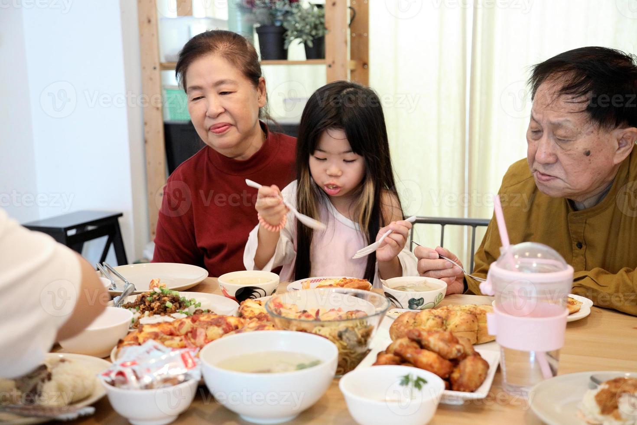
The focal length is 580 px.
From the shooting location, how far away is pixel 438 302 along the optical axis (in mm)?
1247

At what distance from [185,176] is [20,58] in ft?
6.63

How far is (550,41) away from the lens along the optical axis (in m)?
3.10

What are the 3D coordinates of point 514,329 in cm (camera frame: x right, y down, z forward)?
(28, 17, 83)

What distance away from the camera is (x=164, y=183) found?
3.57 metres

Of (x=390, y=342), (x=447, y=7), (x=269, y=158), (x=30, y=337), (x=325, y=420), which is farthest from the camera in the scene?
(x=447, y=7)

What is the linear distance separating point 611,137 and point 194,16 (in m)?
2.83

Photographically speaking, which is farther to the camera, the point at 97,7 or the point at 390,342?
the point at 97,7

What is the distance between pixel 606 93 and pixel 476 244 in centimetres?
213

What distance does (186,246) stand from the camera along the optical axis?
2.12 metres

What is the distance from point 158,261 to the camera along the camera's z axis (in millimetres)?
2121

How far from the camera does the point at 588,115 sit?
139cm

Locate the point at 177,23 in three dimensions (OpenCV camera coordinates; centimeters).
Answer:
(-83, -111, 340)

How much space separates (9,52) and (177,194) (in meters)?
2.06

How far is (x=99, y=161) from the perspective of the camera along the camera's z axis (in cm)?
353

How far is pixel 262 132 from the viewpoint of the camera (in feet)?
7.23

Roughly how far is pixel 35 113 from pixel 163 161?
840 mm

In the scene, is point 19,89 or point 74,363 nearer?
point 74,363

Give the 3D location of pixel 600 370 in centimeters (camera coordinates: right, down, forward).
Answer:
(47, 26, 96)

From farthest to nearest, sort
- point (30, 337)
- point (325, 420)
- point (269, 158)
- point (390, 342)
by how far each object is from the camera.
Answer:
point (269, 158) > point (390, 342) > point (325, 420) > point (30, 337)

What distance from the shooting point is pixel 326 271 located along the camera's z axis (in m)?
1.82

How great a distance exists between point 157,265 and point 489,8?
2.42m

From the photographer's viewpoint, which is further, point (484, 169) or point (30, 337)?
point (484, 169)
